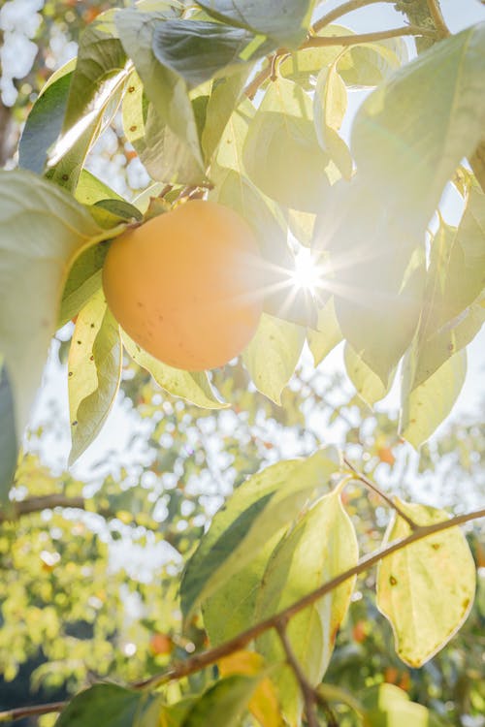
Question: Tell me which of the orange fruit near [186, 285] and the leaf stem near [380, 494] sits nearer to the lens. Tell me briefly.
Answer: The orange fruit is the nearer one.

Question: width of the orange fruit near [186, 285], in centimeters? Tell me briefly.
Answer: 6.8 cm wide.

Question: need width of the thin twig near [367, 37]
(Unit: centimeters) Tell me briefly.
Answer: Close to 0.4 cm.

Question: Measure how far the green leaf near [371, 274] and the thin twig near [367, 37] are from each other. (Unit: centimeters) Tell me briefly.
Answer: Roughly 11.7 cm in a straight line.

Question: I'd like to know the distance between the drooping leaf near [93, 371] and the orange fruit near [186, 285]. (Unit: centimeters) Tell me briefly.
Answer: It comes to 10.9 cm.

